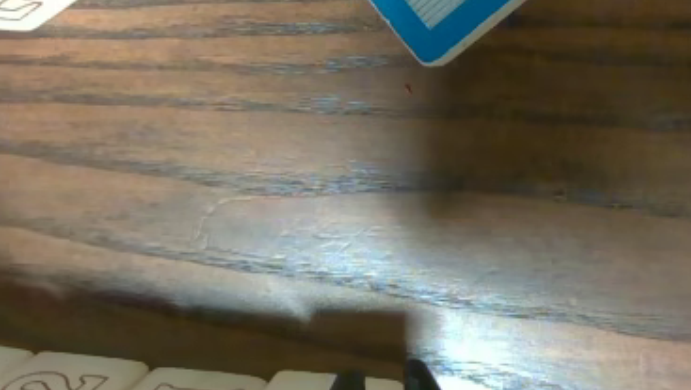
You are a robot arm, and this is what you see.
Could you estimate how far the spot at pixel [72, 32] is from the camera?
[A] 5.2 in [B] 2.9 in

A

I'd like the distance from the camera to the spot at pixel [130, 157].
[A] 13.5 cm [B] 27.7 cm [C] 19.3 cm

A

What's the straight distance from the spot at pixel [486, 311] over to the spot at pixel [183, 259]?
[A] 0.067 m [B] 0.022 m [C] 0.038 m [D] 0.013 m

A

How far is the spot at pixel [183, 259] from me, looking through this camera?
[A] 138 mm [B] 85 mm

A

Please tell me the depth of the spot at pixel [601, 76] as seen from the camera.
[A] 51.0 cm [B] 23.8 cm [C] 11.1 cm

C

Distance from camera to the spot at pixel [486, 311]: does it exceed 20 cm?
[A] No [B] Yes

A

